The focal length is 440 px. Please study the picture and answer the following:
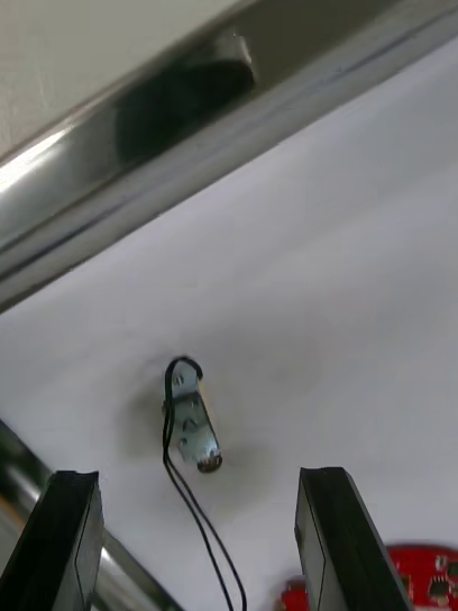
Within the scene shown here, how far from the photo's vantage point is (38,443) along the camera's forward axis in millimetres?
119

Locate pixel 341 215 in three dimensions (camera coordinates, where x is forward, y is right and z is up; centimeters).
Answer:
(10.1, 2.6, 2.1)

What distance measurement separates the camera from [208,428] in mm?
110

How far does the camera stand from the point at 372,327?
11.4cm

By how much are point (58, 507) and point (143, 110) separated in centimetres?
7.8

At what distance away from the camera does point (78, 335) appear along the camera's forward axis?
107 millimetres

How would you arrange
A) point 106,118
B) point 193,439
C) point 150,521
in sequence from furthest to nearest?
1. point 150,521
2. point 193,439
3. point 106,118

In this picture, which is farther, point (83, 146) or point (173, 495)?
point (173, 495)

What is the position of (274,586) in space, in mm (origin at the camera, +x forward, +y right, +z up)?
(150, 15, -91)

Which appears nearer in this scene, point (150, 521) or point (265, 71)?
point (265, 71)

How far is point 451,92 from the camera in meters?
0.092

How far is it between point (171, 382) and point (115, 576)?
0.073 metres

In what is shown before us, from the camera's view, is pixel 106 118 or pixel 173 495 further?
pixel 173 495

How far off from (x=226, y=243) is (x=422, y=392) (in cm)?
6.9

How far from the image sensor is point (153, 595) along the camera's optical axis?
0.475 ft

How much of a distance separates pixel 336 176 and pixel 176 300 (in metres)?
0.046

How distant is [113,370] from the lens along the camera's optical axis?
11.2cm

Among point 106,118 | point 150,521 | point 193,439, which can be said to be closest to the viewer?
point 106,118

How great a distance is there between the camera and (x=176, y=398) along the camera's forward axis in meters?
0.108

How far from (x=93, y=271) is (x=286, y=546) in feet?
0.345

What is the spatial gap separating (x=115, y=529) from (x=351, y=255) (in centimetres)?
10.5

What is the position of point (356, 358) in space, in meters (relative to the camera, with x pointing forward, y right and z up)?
(0.117, 0.033, -0.014)

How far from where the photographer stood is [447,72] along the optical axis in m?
0.091
